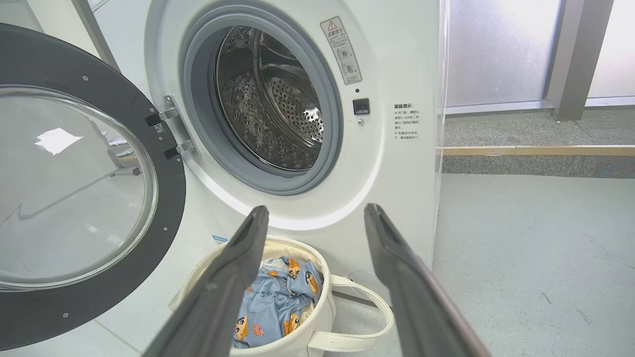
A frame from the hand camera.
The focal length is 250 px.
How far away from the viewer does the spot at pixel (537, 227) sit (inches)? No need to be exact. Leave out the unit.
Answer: 27
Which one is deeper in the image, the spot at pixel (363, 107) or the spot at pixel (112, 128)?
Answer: spot at pixel (112, 128)
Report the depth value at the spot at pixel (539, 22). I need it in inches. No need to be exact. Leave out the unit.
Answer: 36
